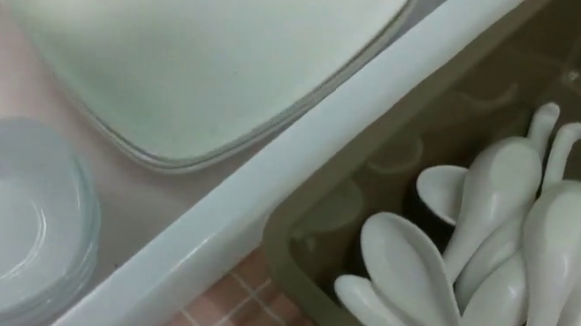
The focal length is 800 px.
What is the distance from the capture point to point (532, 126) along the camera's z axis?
50.5cm

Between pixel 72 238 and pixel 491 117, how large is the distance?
0.828ft

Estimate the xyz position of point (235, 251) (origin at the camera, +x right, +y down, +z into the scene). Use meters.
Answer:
(-0.027, 0.044, 0.400)

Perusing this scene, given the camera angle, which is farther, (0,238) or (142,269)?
(0,238)

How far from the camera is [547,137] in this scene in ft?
1.64

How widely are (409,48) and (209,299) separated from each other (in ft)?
0.62

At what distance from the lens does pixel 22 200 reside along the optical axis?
18.39 inches

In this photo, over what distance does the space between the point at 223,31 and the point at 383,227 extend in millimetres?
190

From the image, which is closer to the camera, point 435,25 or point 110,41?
point 435,25

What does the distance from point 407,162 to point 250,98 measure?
0.12m

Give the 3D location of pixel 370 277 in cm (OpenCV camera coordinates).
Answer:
(4.4, 6.4, 44.3)

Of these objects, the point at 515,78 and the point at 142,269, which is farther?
the point at 515,78

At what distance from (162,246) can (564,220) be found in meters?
0.22

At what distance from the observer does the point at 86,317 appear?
32.9 cm

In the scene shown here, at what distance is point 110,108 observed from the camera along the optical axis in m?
0.51

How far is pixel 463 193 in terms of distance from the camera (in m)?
0.46

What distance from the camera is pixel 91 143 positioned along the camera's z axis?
0.53 m

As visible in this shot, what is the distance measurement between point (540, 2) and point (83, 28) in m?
0.29

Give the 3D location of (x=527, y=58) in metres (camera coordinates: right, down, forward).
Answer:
(0.130, -0.057, 0.465)

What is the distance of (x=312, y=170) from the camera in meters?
0.39

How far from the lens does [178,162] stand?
48.7cm
